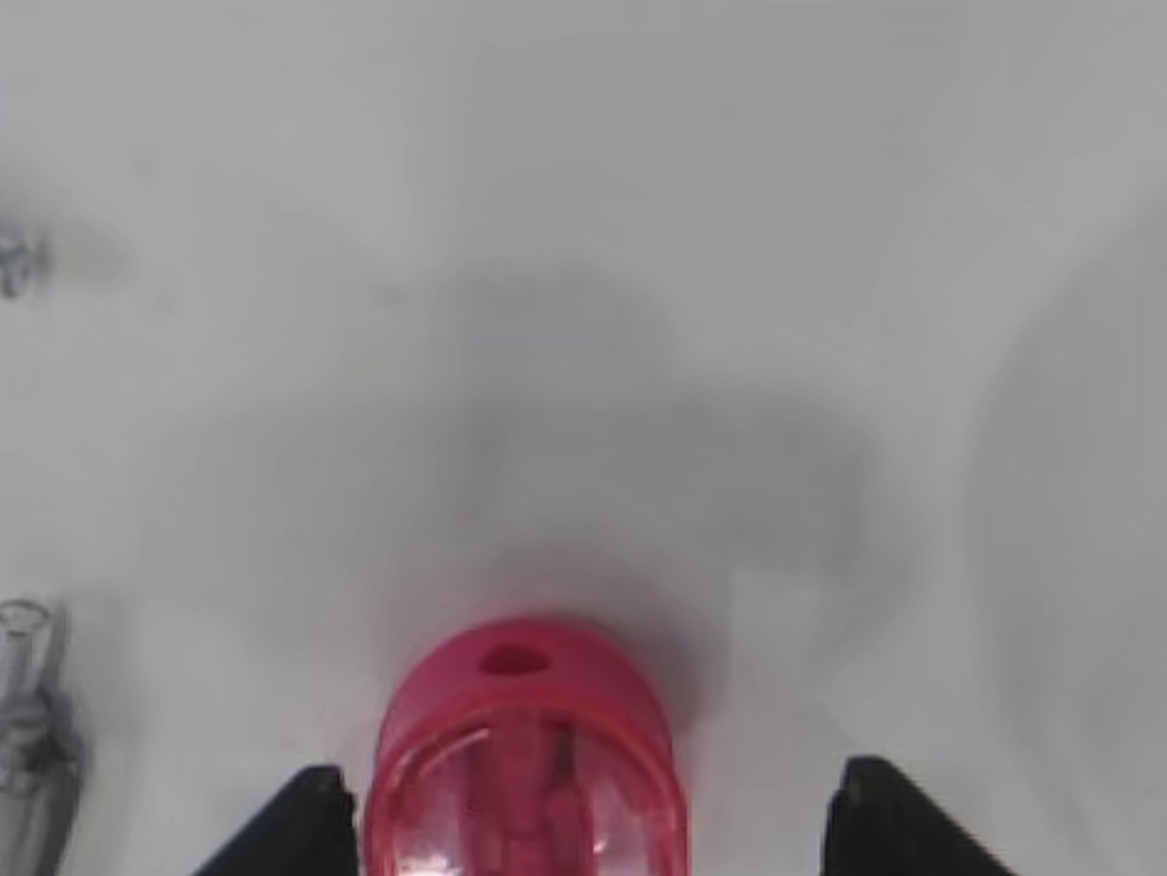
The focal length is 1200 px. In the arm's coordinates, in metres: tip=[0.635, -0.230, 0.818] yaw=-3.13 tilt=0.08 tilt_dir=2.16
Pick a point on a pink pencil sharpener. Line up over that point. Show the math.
Pink pencil sharpener: at (525, 798)
Going straight down, the gripper lands at: (581, 739)
Offset right in the picture ≈ -0.006 m
Offset up in the picture ≈ -0.008 m
Picture right, in the arm's axes = (cos(yaw), sin(yaw)) = (cos(-3.13), sin(-3.13)) = (-1.000, -0.012)
Picture up, in the arm's axes = (-sin(yaw), cos(yaw)) = (0.012, -1.000)
Move = offset right × picture right + offset up × picture up = -0.006 × (-1.000, -0.012) + (-0.008) × (0.012, -1.000) = (0.006, 0.008) m
Target = tip + move = (0.635, -0.230) + (0.006, 0.008) = (0.641, -0.222) m
Length of the move = √(0.006² + 0.008²) = 0.010 m
Lined up before moving (within 0.02 m)? 0.010 < 0.02, so yes
